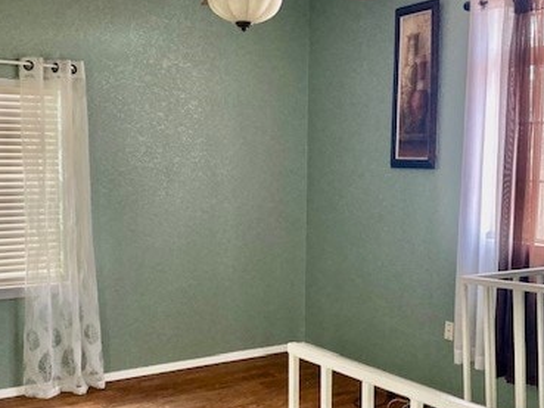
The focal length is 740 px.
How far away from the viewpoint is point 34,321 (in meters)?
4.25

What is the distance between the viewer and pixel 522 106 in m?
3.55

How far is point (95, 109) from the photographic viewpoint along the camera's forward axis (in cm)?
451

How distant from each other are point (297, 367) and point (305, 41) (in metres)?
3.61

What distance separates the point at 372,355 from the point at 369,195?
1.03 metres

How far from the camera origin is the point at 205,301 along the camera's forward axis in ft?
16.4

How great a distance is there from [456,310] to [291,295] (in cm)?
167

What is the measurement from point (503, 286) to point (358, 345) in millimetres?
2437

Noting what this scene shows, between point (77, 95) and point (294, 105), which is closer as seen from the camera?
point (77, 95)

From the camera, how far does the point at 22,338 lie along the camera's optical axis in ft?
14.2

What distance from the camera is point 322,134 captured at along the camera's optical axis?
5.15 metres

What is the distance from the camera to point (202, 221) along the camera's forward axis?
16.2 ft

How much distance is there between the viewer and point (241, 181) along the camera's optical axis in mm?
5060

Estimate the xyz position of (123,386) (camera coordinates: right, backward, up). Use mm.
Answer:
(-914, -4537, -1124)

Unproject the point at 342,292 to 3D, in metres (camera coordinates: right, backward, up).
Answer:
(0.48, -5.00, -0.60)

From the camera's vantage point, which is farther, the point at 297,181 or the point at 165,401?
the point at 297,181

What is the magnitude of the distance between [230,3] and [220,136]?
233 cm

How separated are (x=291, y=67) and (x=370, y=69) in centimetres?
72

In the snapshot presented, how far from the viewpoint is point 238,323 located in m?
5.13

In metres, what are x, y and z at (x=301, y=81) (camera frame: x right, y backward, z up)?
(0.21, -5.24, 0.86)
